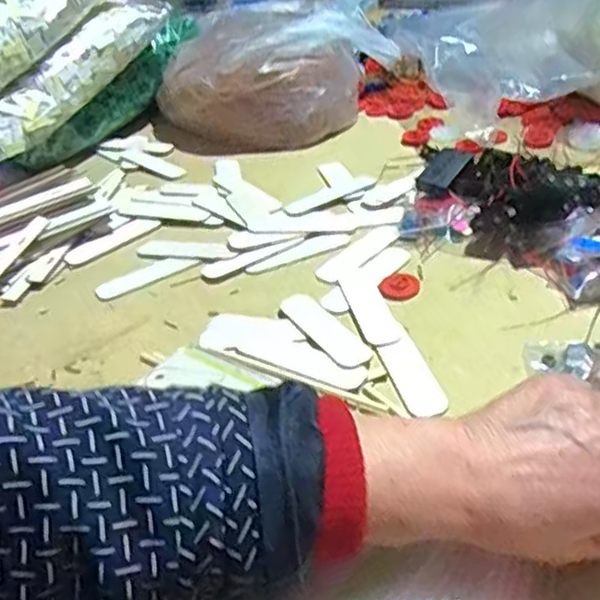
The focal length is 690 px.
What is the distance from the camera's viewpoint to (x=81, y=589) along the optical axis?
0.881ft

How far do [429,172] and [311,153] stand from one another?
19.6 centimetres

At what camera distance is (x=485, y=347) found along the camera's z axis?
501 millimetres

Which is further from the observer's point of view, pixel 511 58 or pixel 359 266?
pixel 511 58

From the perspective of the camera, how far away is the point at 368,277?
58.7 cm

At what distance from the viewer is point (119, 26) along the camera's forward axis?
81.3 cm

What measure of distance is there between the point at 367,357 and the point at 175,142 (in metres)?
0.47

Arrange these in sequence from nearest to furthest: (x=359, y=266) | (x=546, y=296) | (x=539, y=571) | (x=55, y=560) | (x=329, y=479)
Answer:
1. (x=55, y=560)
2. (x=329, y=479)
3. (x=539, y=571)
4. (x=546, y=296)
5. (x=359, y=266)

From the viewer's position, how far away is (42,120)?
2.448ft

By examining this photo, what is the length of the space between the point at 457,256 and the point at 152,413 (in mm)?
376

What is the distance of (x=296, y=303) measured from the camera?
1.832 feet

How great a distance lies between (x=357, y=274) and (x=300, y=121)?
11.03 inches

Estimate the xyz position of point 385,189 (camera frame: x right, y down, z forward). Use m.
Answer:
(0.087, -0.113, 0.702)

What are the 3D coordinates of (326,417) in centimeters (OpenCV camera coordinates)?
(1.2, 5.2, 30.7)

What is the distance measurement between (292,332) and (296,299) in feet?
0.11

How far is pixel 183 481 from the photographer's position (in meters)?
0.28

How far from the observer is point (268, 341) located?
528 millimetres

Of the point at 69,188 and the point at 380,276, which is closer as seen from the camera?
the point at 380,276

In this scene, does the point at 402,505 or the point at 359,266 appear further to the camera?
the point at 359,266

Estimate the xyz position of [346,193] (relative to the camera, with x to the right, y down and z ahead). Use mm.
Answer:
(47, -108, 700)

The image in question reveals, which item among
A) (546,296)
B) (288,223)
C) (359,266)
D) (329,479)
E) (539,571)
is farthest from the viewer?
(288,223)

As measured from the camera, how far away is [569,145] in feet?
2.44
